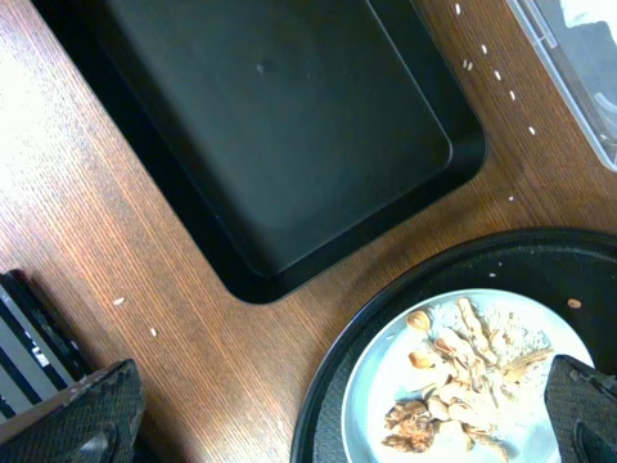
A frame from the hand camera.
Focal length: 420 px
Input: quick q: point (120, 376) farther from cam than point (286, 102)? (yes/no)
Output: No.
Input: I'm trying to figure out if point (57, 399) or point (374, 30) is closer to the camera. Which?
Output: Point (57, 399).
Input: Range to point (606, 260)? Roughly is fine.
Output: 29 cm.
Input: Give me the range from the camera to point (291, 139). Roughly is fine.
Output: 29 cm.
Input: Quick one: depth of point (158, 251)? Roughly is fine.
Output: 30 cm.
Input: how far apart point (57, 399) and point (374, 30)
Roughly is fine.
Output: 28 cm.
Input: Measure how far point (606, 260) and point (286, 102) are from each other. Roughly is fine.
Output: 26 cm.
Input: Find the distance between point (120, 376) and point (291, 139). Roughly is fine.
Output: 22 cm.
